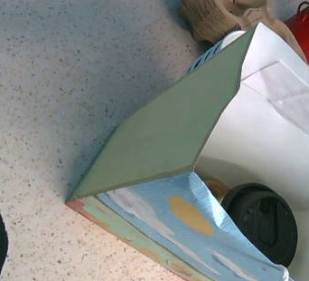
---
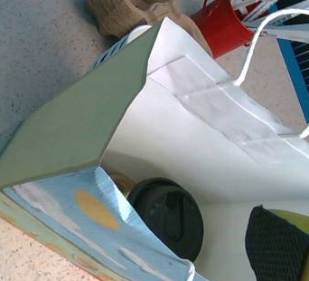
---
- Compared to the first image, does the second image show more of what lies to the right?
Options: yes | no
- yes
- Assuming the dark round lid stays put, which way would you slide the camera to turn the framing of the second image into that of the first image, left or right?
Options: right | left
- left
